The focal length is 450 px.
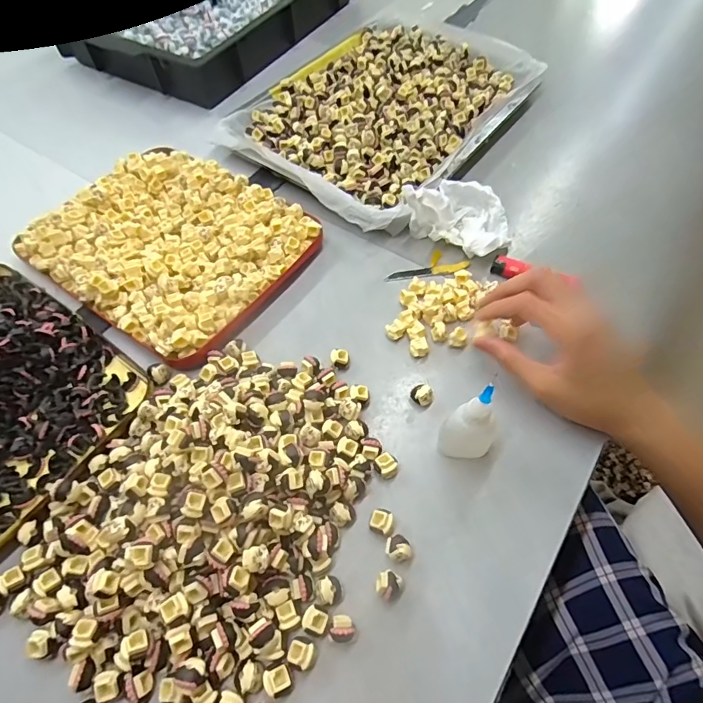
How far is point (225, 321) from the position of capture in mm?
387

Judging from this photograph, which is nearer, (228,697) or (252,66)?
(228,697)

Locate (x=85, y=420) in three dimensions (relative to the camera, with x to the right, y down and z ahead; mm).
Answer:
(-201, 52, 338)

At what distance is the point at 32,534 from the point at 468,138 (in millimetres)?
537

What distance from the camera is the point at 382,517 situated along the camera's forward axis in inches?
11.73

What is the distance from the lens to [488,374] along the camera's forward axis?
372mm

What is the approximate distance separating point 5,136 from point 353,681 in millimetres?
717

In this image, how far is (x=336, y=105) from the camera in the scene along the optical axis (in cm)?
52.1

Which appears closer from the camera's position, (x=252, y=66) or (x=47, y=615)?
(x=47, y=615)

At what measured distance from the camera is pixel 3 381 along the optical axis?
0.345m

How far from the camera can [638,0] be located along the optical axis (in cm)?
161.3

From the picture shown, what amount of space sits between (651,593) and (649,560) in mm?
330

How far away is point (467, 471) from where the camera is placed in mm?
325

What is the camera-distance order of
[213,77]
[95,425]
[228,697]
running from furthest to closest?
[213,77] > [95,425] > [228,697]

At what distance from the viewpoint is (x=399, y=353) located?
382mm

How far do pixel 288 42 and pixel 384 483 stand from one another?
636 mm

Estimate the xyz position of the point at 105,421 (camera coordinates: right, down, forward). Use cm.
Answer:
(-18.6, 5.3, 33.9)

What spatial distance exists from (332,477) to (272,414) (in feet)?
0.211

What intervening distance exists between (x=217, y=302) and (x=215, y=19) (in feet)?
1.494

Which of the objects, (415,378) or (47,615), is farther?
(415,378)

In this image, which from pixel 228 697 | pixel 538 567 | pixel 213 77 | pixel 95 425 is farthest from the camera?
pixel 213 77

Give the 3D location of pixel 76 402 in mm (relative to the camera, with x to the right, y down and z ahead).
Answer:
(-211, 39, 343)

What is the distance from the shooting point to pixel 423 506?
1.024 ft
